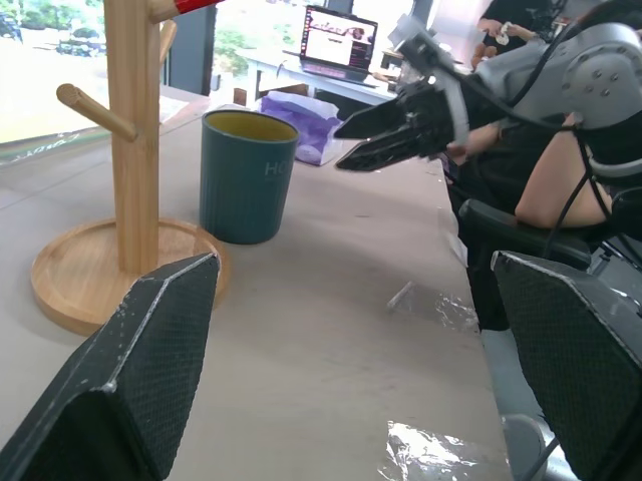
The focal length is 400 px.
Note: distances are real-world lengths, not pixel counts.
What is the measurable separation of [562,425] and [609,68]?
28.2 centimetres

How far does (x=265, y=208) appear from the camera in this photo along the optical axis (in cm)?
31.9

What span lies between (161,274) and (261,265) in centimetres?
23.9

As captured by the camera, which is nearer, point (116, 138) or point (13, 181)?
point (116, 138)

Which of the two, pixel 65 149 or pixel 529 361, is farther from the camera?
pixel 65 149

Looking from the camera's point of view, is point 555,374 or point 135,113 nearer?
point 555,374

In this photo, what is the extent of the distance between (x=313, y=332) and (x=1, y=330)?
174 millimetres

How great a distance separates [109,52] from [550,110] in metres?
0.29

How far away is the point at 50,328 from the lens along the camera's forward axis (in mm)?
216

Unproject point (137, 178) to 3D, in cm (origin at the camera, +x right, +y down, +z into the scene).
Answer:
(-10.2, -3.5, 21.9)

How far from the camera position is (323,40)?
153.1 cm

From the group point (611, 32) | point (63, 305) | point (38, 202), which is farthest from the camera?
point (38, 202)

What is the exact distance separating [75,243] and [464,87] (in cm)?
29.7

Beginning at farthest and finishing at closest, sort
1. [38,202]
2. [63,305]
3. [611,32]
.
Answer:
[38,202], [611,32], [63,305]

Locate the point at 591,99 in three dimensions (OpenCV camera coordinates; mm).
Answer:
(190, -100, 275)

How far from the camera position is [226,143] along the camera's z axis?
0.913ft

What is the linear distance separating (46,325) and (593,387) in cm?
25.0

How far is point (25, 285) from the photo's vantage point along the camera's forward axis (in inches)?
9.37

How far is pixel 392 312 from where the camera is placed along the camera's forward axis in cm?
30.0

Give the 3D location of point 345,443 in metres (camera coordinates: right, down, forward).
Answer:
(0.012, 0.102, 0.199)

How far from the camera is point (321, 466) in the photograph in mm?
186

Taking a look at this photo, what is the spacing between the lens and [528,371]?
0.269 feet

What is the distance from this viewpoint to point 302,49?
154.3cm
